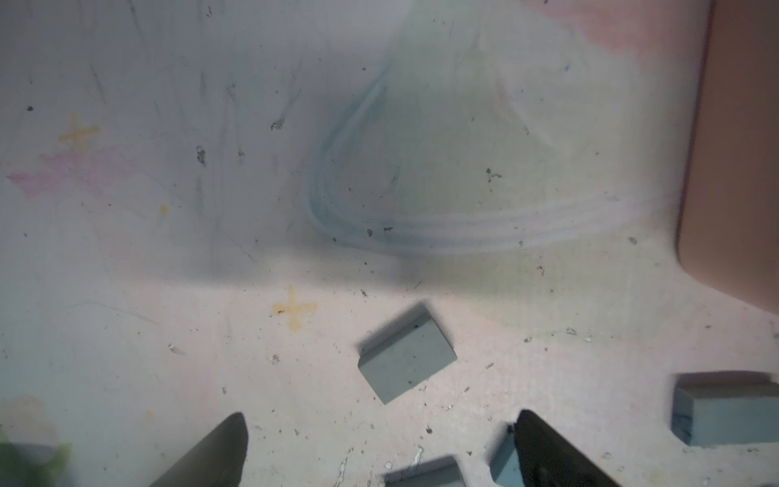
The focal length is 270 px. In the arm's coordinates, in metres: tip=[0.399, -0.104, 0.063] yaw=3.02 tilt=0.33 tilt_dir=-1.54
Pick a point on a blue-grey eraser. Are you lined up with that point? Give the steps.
Blue-grey eraser: at (415, 352)
Spot straight below the gripper: (384, 357)
Gap right in the picture ≈ 0.015 m
Gap up in the picture ≈ 0.003 m
Picture right, in the arm's axes = (cos(yaw), sin(yaw)) = (cos(3.02), sin(3.02)) = (-0.993, 0.121)
Picture up, in the arm's axes = (-sin(yaw), cos(yaw)) = (-0.121, -0.993)
Move = gap right * picture right + gap up * picture up = 0.015 * (-0.993, 0.121) + 0.003 * (-0.121, -0.993) = (-0.015, -0.001) m
Target = tip + move = (0.399, -0.104) + (-0.015, -0.001) = (0.384, -0.105) m
Length of the move = sqrt((-0.015)^2 + (-0.001)^2) = 0.015 m
Lined up (within 0.02 m)? 0.015 < 0.02, so yes
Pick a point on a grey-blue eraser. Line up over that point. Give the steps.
Grey-blue eraser: at (504, 465)
Spot straight below the gripper: (384, 357)
Gap right in the picture ≈ 0.062 m
Gap up in the picture ≈ -0.054 m
Picture right, in the arm's axes = (cos(yaw), sin(yaw)) = (cos(3.02), sin(3.02)) = (-0.993, 0.121)
Picture up, in the arm's axes = (-sin(yaw), cos(yaw)) = (-0.121, -0.993)
Move = gap right * picture right + gap up * picture up = 0.062 * (-0.993, 0.121) + (-0.054) * (-0.121, -0.993) = (-0.055, 0.061) m
Target = tip + move = (0.399, -0.104) + (-0.055, 0.061) = (0.344, -0.043) m
Length of the move = sqrt((-0.055)^2 + 0.061^2) = 0.082 m
Lined up before moving (within 0.02 m)? 0.082 >= 0.02, so no
